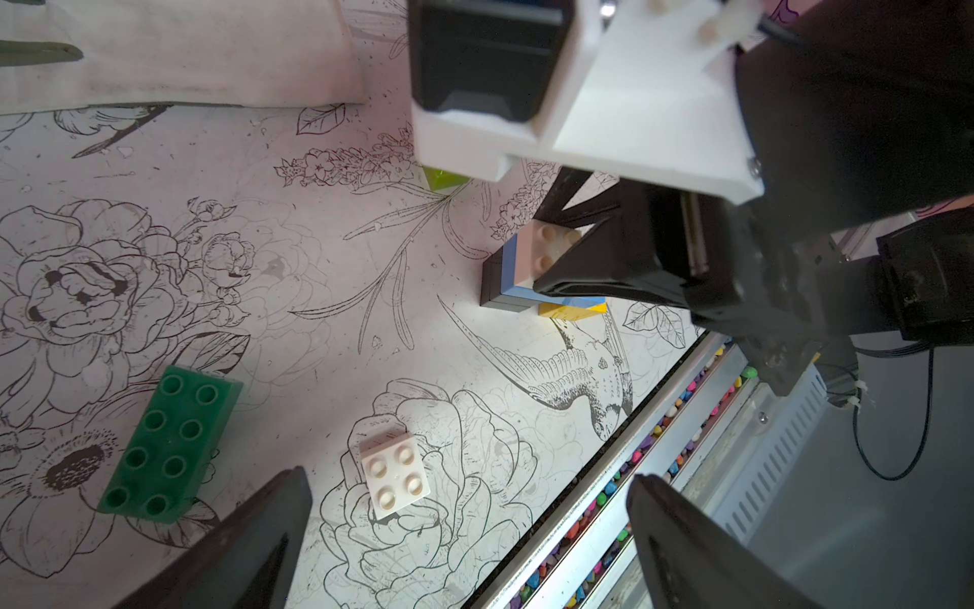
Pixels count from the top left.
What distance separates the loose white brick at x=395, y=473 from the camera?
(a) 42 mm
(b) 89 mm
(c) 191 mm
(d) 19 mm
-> c
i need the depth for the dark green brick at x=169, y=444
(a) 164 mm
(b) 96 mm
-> a
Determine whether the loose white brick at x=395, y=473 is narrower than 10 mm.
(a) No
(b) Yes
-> a
